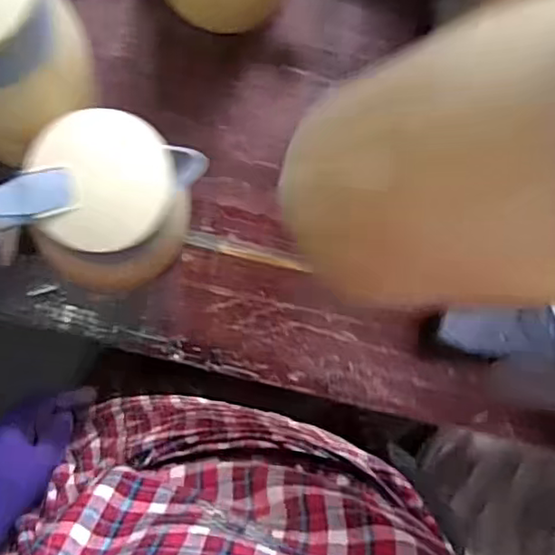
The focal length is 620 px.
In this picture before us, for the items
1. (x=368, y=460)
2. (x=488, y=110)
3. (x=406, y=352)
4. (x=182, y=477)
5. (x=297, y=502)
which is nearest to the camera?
(x=488, y=110)

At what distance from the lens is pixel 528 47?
0.281m

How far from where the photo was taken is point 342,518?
0.319 metres

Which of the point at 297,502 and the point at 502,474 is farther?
the point at 502,474

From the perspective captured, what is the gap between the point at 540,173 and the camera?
0.945ft

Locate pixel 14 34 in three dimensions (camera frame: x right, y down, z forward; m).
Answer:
(-0.171, -0.159, 0.375)

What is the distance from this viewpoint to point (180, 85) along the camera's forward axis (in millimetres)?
627

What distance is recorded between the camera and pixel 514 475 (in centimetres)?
101.8

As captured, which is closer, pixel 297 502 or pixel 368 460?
pixel 297 502

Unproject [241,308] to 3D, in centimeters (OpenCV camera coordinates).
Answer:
(-4.1, 3.2, 63.7)

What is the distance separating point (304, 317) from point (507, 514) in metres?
0.531

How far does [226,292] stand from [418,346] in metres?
0.205

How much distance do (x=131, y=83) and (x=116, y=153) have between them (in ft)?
0.911

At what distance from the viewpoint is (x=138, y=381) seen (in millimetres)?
1557

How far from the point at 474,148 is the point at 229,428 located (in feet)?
0.929

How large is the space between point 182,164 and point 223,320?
262 mm

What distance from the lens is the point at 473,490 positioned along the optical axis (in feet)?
3.489

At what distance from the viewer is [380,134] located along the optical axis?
32.7cm

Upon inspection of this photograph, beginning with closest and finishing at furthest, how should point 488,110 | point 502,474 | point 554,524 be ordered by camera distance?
point 488,110, point 554,524, point 502,474

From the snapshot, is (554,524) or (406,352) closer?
(406,352)

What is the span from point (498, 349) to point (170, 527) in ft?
1.594

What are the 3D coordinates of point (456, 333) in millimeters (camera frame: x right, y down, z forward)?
(170, 56, 671)

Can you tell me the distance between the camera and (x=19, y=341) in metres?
1.349
